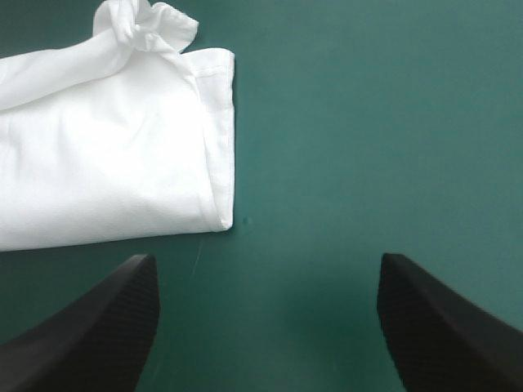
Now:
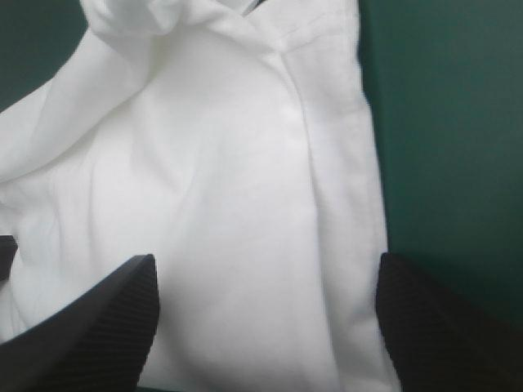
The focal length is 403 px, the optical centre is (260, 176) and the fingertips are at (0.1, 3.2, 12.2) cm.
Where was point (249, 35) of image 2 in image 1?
[182, 64]
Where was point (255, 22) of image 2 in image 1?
[184, 59]
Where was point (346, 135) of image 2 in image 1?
[221, 118]
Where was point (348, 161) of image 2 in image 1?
[221, 129]
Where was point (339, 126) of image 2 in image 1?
[219, 114]
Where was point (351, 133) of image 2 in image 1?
[224, 117]
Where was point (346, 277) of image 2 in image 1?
[215, 178]
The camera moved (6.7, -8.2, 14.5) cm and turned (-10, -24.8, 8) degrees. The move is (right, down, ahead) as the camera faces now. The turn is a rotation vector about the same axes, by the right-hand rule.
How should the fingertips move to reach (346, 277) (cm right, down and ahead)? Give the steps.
Same point in image 1: (215, 178)
Lens distortion: small
Corrected for the turn = (215, 178) rotated by (10, 24.8, -8) degrees = (390, 98)
Parallax in y = 98 - 277 = -179 px
Pixels from centre = 98 - 176 = -78 px
Depth = (focal length × move down - pixels from centre × move ahead) / parallax = (403 × (-8.2) - (-78) × 14.5) / (-179) = (-3304.6 - (-1131)) / (-179) = -2173.6 / (-179) = 12.1 cm
Right of the camera = (x - centre x) × depth / focal length = (346 - 260) × 12.1 / 403 = 2.6 cm
Down from the camera = (y - centre y) × depth / focal length = (277 - 176) × 12.1 / 403 = 3.0 cm
From the fingertips = (right, down, depth) - fingertips = (2.6, 3.0, 12.1) - (0.1, 3.2, 12.2) = (2.5, -0.2, -0.1) cm
If I closed now, would that point be between the fingertips? maybe
